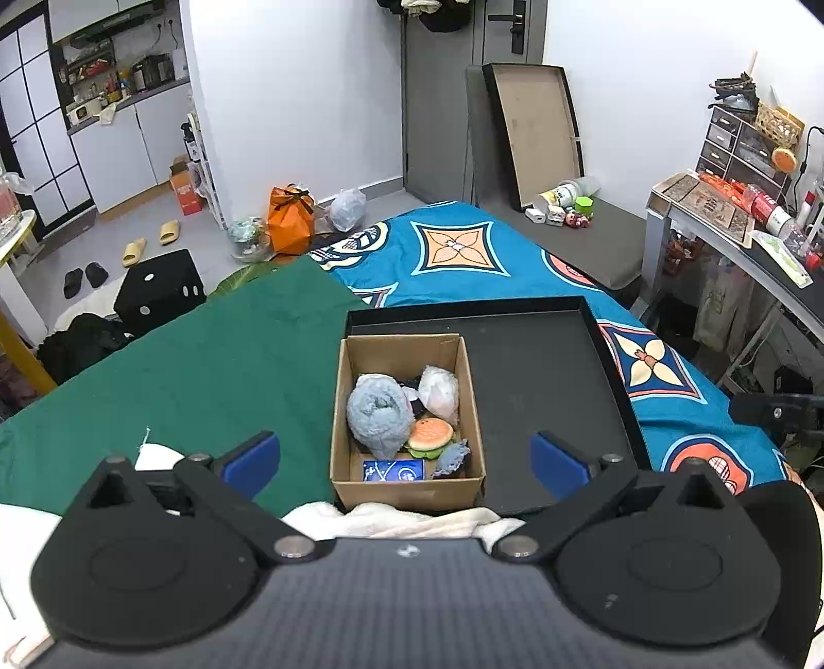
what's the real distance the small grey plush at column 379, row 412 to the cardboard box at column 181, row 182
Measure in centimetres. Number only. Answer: 201.4
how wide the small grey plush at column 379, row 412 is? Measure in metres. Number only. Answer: 0.085
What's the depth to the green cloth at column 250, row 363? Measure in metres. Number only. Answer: 0.589
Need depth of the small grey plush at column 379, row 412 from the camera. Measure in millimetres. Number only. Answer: 432
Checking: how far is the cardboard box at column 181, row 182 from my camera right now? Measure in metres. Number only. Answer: 1.722
